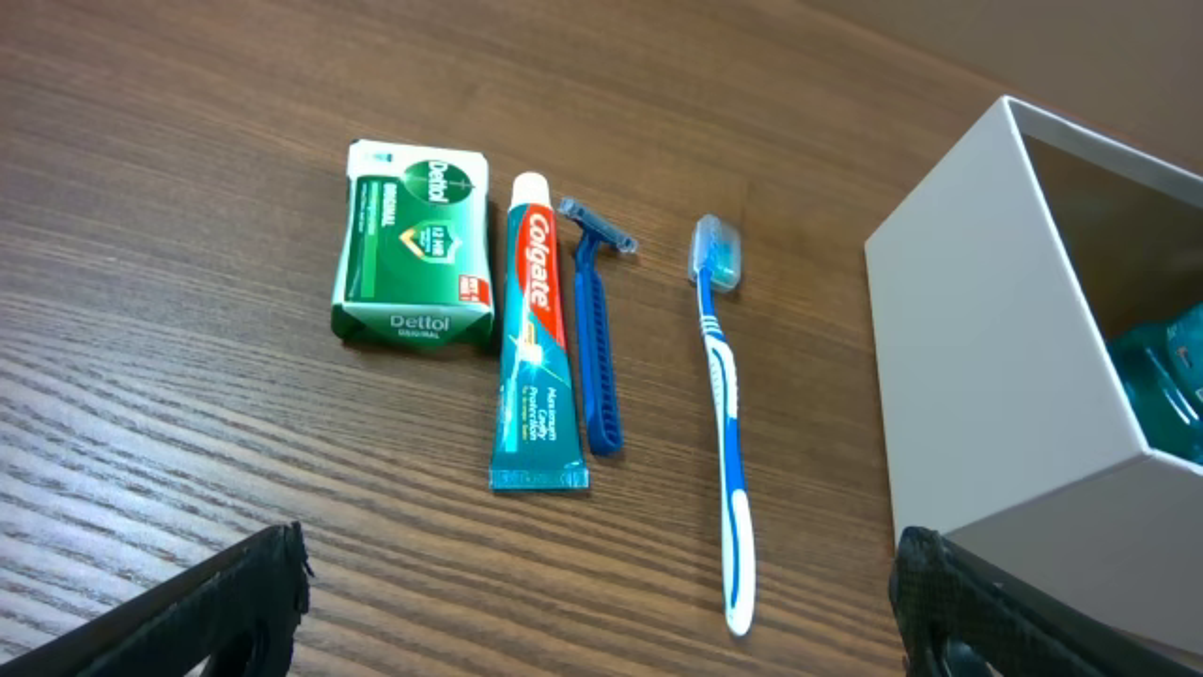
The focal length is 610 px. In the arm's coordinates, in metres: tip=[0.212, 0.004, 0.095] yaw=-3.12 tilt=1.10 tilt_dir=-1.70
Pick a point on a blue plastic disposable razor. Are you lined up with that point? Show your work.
Blue plastic disposable razor: at (604, 424)
Spot straight below the gripper: (496, 657)
Error right in the image ≈ 0.031 m
Error up in the image ≈ 0.080 m
Image right, in the arm's axes = (cos(yaw), sin(yaw)) = (cos(-3.12), sin(-3.12)) = (-1.000, -0.022)
Image up, in the arm's axes = (-sin(yaw), cos(yaw)) = (0.022, -1.000)
Move = error right · image right + error up · image up = 0.031 · (-1.000, -0.022) + 0.080 · (0.022, -1.000) = (-0.029, -0.081) m
Target = tip + move = (0.212, 0.004) + (-0.029, -0.081) = (0.183, -0.077) m
Length of the move = √((-0.029)² + (-0.081)²) = 0.086 m
Lined up (within 0.02 m)? 0.086 ≥ 0.02, so no
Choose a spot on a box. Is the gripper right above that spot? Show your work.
Box: at (1034, 252)
Spot straight below the gripper: (496, 657)
Error right in the image ≈ 0.166 m
Error up in the image ≈ 0.124 m
Image right, in the arm's axes = (cos(yaw), sin(yaw)) = (cos(-3.12), sin(-3.12)) = (-1.000, -0.022)
Image up, in the arm's axes = (-sin(yaw), cos(yaw)) = (0.022, -1.000)
Move = error right · image right + error up · image up = 0.166 · (-1.000, -0.022) + 0.124 · (0.022, -1.000) = (-0.163, -0.128) m
Target = tip + move = (0.212, 0.004) + (-0.163, -0.128) = (0.049, -0.124) m
Length of the move = √((-0.163)² + (-0.128)²) = 0.207 m
Lined up (within 0.02 m)? 0.207 ≥ 0.02, so no
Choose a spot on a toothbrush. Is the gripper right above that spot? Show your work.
Toothbrush: at (717, 236)
Spot straight below the gripper: (496, 657)
Error right in the image ≈ 0.086 m
Error up in the image ≈ 0.188 m
Image right, in the arm's axes = (cos(yaw), sin(yaw)) = (cos(-3.12), sin(-3.12)) = (-1.000, -0.022)
Image up, in the arm's axes = (-sin(yaw), cos(yaw)) = (0.022, -1.000)
Move = error right · image right + error up · image up = 0.086 · (-1.000, -0.022) + 0.188 · (0.022, -1.000) = (-0.082, -0.190) m
Target = tip + move = (0.212, 0.004) + (-0.082, -0.190) = (0.130, -0.186) m
Length of the move = √((-0.082)² + (-0.190)²) = 0.207 m
Lined up (within 0.02 m)? 0.207 ≥ 0.02, so no
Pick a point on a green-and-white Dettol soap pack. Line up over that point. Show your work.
Green-and-white Dettol soap pack: at (410, 284)
Spot straight below the gripper: (496, 657)
Error right in the image ≈ -0.047 m
Error up in the image ≈ 0.113 m
Image right, in the arm's axes = (cos(yaw), sin(yaw)) = (cos(-3.12), sin(-3.12)) = (-1.000, -0.022)
Image up, in the arm's axes = (-sin(yaw), cos(yaw)) = (0.022, -1.000)
Move = error right · image right + error up · image up = -0.047 · (-1.000, -0.022) + 0.113 · (0.022, -1.000) = (0.049, -0.112) m
Target = tip + move = (0.212, 0.004) + (0.049, -0.112) = (0.261, -0.108) m
Length of the move = √(0.049² + (-0.112)²) = 0.122 m
Lined up before the move (within 0.02 m)? 0.122 ≥ 0.02, so no
